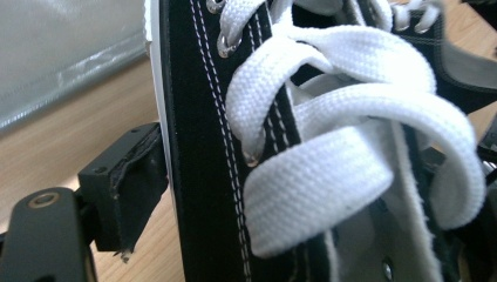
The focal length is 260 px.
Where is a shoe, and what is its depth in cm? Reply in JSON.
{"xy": [292, 169], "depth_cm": 5.6}
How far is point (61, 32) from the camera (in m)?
0.215
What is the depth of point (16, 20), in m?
0.209
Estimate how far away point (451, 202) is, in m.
0.059
